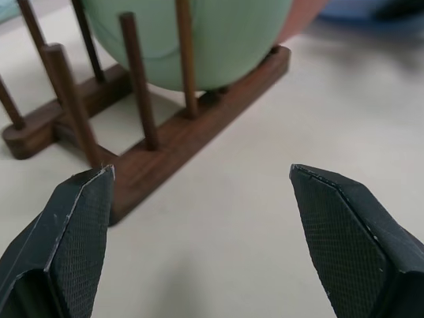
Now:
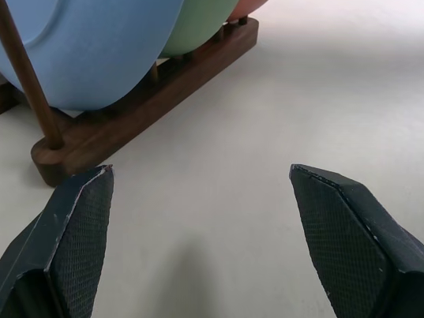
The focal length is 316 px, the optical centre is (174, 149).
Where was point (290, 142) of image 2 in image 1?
hidden
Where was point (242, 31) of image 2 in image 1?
[275, 60]
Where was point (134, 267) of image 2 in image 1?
[190, 312]
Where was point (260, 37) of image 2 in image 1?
[292, 67]
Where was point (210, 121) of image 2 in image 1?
[250, 154]
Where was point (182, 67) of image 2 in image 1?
[218, 100]
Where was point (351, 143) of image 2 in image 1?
[401, 175]
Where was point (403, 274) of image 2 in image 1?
on the gripper
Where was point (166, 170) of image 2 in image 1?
[212, 207]
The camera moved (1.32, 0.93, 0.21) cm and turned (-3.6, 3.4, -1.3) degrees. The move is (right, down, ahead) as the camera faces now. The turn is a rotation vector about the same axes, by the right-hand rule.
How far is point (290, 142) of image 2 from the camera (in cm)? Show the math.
Match in image 1: hidden, so can't triangulate
Depth ≈ 17.4 cm
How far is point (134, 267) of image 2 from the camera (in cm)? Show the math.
Match in image 1: (190, 312)
Lens distortion: small
With the camera's turn undone = (190, 312) rotated by (3.6, -3.4, 1.3) degrees = (168, 288)
Shift in x = 168 - 134 = 34 px
Pixels from centre = 168 - 174 = -6 px
Depth = (focal length × move right - pixels from centre × move ahead) / shift = (316 × 1.32 - (-6) × 0.21) / 34 = (417.12 - (-1.26)) / 34 = 418.38 / 34 = 12.3 cm
